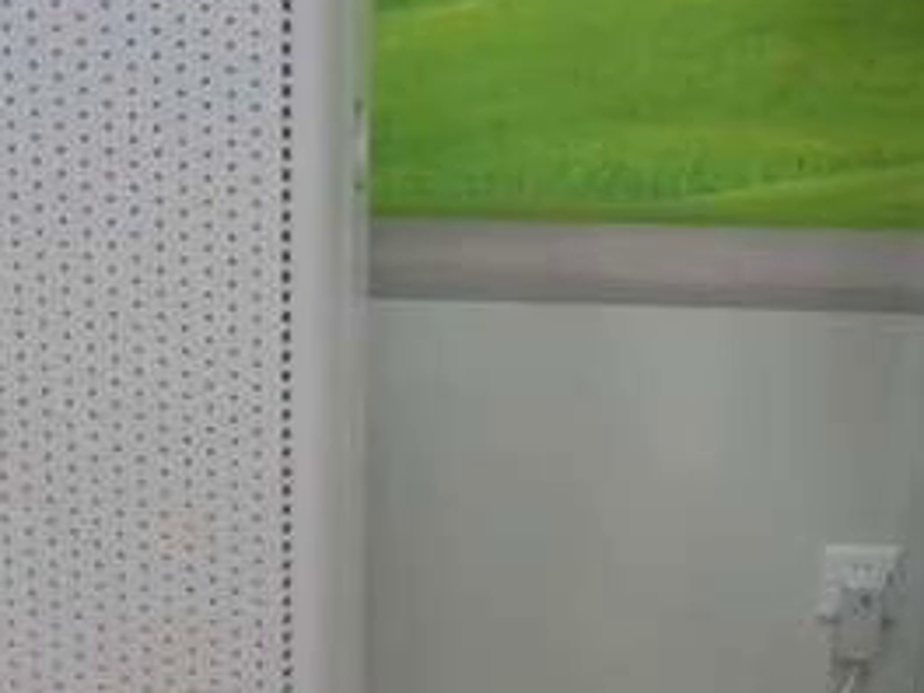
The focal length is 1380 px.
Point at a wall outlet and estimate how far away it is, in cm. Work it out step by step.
Location: (859, 575)
Endpoints: (852, 664), (862, 549)
Apparent span = √((862 − 852)² + (664 − 549)²) = 115 px
True span ≈ 12.8 cm
Distance from the camera = focal length × true span ÷ apparent span = 1380 × 12.8 ÷ 115 = 153.6 cm
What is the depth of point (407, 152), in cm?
144.7
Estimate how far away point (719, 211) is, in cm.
144.8
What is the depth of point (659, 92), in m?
1.423
